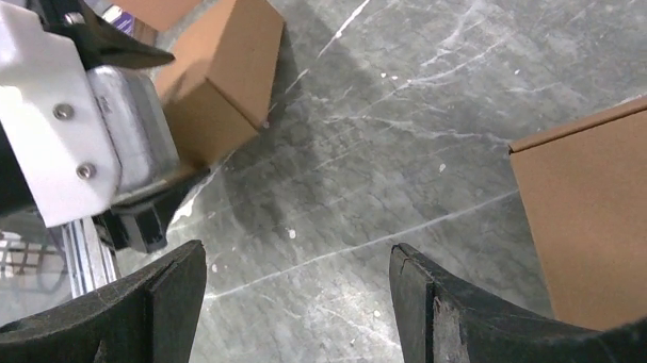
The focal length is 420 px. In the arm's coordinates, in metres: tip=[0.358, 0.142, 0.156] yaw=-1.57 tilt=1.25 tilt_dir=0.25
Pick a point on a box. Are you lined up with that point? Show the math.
Box: at (579, 170)
Spot straight below the gripper: (446, 280)
Error right in the picture ≈ 0.082 m
Error up in the picture ≈ 0.037 m
Picture right, in the arm's axes = (cos(yaw), sin(yaw)) = (cos(-1.57), sin(-1.57)) = (0.001, -1.000)
Picture up, in the arm's axes = (-sin(yaw), cos(yaw)) = (1.000, 0.001)
Move = error right × picture right + error up × picture up = 0.082 × (0.001, -1.000) + 0.037 × (1.000, 0.001) = (0.037, -0.082) m
New position = tip + move = (0.358, 0.142) + (0.037, -0.082) = (0.395, 0.060) m
Length of the move = √(0.037² + (-0.082)²) = 0.090 m
Lined up (within 0.02 m)? 0.090 ≥ 0.02, so no
